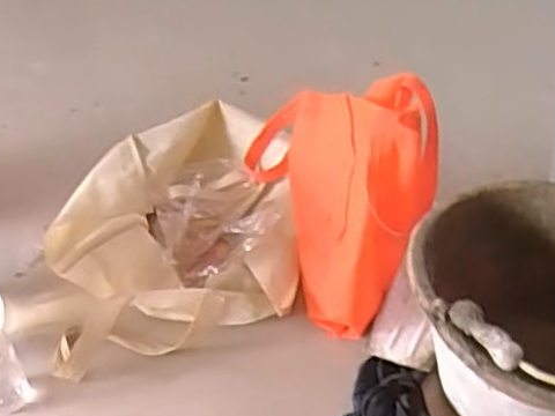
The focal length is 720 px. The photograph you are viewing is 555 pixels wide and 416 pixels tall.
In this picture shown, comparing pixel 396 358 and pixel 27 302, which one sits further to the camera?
pixel 27 302

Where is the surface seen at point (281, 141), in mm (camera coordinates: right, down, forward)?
(7, -93, 1040)

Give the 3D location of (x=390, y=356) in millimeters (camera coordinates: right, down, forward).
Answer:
(133, 176, 831)

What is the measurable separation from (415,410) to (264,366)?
201 millimetres

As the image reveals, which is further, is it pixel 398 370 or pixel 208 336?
pixel 208 336

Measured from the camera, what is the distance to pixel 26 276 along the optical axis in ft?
3.312

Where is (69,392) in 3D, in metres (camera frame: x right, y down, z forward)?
(-0.246, 0.221, 0.867)

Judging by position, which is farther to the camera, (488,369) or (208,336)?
(208,336)

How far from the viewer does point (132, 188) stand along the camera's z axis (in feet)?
3.367

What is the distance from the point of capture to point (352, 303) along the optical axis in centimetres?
84.4

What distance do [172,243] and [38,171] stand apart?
0.352m

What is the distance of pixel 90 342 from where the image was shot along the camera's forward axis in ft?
2.898

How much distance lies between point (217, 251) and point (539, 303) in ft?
1.386

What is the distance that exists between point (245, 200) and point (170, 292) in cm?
20.2

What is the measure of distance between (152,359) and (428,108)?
1.468ft

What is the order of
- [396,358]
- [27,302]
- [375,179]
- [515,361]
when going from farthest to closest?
[27,302] → [396,358] → [375,179] → [515,361]

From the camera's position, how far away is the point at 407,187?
77.2 cm

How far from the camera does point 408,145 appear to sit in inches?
28.96

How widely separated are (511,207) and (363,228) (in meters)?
0.165

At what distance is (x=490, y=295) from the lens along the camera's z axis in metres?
0.856

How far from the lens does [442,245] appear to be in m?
0.810

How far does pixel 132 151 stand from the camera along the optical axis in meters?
1.066

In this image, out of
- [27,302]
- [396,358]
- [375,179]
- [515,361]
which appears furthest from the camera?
[27,302]
